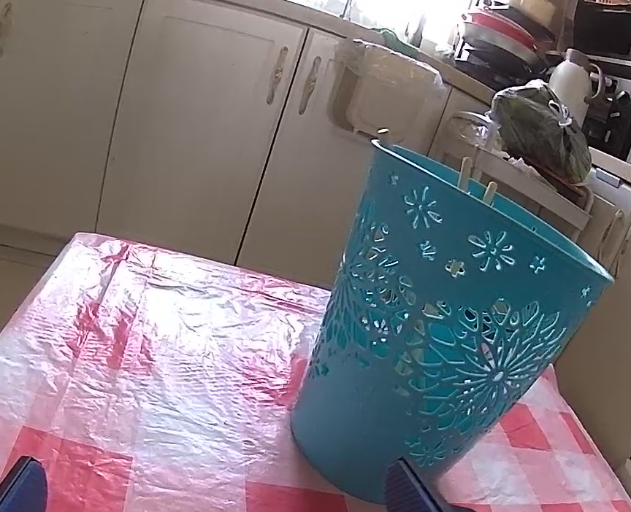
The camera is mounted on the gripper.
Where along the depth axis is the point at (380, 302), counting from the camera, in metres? ~0.185 metres
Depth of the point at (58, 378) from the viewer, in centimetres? ~19.4 centimetres
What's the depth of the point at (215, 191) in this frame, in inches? ~41.5 inches
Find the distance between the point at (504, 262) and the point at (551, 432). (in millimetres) ~289 millimetres
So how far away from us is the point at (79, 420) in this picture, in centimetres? ~17.9 centimetres
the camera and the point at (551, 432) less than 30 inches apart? yes
